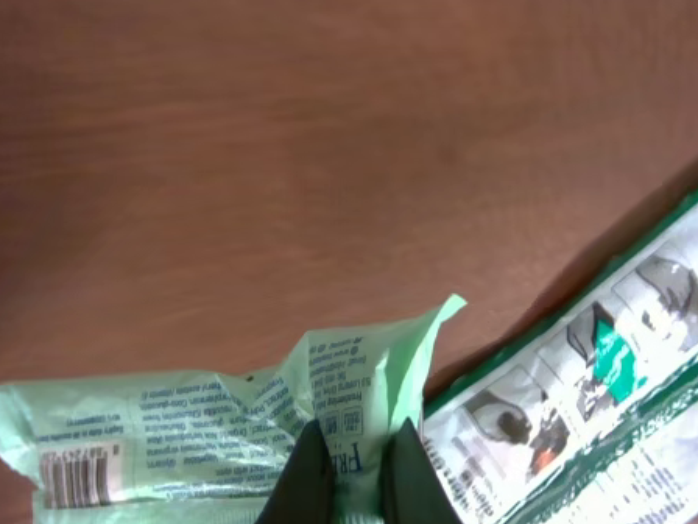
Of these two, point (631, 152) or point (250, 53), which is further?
point (631, 152)

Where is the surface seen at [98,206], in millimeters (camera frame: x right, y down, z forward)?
(-115, -25, 236)

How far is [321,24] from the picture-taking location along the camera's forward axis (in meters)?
0.245

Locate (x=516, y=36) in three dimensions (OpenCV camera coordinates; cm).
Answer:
(8.5, -11.5, 25.5)

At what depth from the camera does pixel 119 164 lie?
0.236 metres

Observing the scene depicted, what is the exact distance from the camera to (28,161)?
0.763 feet

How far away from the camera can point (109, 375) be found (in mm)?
237

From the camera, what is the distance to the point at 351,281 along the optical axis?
24.7 centimetres

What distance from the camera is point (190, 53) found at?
0.239 metres

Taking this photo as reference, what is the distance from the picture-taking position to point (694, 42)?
0.265 m

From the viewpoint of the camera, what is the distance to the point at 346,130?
0.810 ft

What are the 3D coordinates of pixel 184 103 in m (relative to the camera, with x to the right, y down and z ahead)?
(-0.077, -0.074, 0.239)

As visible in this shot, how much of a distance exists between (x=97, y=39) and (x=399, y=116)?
5.68 inches

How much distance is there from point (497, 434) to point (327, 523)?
194 mm

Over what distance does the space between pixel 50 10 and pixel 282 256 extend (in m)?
0.153

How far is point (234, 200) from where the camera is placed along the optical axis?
242 millimetres

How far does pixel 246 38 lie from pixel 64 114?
9.0 centimetres

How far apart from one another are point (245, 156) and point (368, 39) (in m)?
0.083

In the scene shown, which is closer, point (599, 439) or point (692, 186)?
point (599, 439)

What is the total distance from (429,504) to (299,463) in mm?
21

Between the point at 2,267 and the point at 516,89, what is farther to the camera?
the point at 516,89
